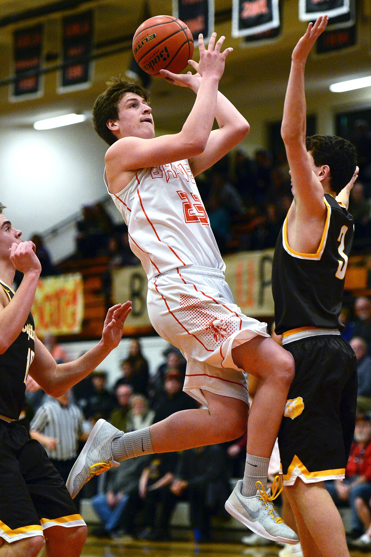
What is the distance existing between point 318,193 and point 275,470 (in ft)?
17.0

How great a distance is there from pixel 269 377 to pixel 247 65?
69.5ft

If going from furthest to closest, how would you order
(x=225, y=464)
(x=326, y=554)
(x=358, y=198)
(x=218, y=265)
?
(x=358, y=198) > (x=225, y=464) > (x=218, y=265) > (x=326, y=554)

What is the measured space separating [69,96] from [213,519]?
13508 mm

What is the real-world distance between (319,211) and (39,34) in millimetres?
17069

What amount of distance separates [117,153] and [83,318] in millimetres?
19628

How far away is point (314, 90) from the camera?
28.6 m

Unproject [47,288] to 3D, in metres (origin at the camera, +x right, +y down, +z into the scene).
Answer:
(-2.71, 0.19, 27.06)

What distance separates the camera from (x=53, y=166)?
105 ft

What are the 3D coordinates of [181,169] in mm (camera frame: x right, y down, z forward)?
(-21, -581, 7344)

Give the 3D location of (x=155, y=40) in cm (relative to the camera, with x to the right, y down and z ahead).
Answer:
(-16, -128, 741)

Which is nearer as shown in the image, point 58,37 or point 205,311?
point 205,311

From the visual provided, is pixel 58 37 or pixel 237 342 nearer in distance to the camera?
pixel 237 342

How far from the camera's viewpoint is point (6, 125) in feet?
102

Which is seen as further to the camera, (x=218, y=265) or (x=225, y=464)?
(x=225, y=464)

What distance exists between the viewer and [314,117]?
30.0m

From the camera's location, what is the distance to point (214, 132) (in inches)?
305

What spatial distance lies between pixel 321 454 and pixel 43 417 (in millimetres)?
8189

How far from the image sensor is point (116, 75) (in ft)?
85.1

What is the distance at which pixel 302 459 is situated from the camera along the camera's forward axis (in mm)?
6246

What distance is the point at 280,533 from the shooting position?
20.1 feet

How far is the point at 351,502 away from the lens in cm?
1472

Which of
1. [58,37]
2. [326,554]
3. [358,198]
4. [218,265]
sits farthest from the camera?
[58,37]
